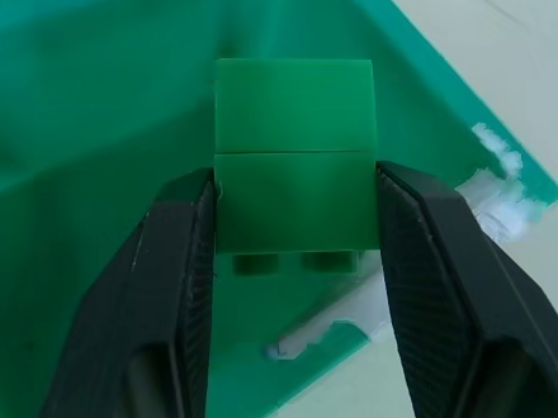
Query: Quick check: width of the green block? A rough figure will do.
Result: Looks like 3 cm.
